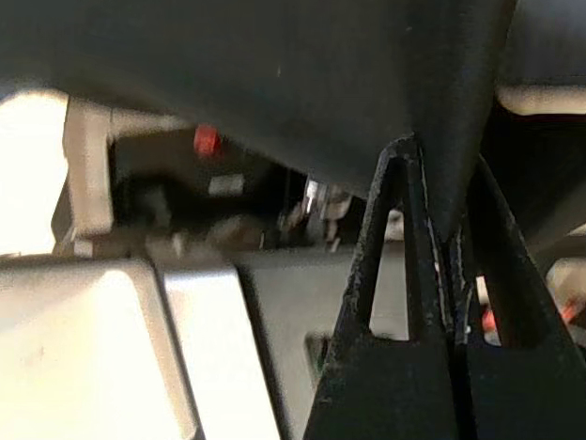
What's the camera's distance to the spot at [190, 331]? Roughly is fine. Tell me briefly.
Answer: Maybe 375 mm.
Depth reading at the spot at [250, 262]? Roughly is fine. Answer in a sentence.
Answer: The depth is 342 mm.
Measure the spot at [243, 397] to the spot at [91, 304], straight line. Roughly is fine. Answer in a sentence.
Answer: It comes to 104 mm.
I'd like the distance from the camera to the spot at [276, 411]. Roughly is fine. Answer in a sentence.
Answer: That's 370 mm.
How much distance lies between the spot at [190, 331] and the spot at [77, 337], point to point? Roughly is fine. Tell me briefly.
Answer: Roughly 62 mm in a straight line.
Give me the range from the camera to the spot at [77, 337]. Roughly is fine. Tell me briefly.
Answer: Close to 372 mm.
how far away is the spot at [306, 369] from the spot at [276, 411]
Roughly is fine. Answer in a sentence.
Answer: It comes to 40 mm.
